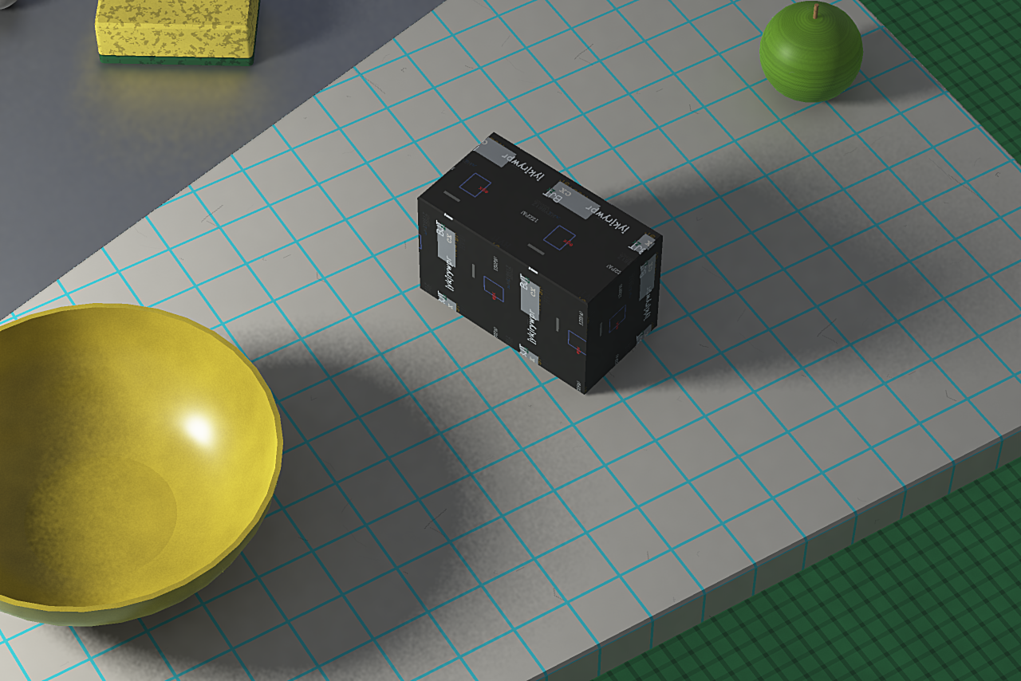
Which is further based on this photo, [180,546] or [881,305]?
[881,305]

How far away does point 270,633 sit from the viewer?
1512 millimetres

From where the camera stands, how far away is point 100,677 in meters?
1.494

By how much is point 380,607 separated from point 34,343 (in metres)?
0.237

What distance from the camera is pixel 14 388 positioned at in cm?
157.5

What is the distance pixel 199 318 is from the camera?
164.5 centimetres

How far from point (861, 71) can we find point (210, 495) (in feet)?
1.611

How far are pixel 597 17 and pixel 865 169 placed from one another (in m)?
0.199

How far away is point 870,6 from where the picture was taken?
3.001 metres

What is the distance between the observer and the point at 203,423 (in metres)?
1.574

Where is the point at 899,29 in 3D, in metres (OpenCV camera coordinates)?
(0.393, -0.315, 2.981)

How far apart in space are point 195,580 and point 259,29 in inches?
17.71

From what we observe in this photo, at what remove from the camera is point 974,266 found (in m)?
1.671

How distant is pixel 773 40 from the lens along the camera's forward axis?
1722 millimetres

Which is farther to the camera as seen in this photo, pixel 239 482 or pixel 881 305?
pixel 881 305

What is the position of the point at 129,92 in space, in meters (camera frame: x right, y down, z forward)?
(-0.227, -0.147, 1.755)
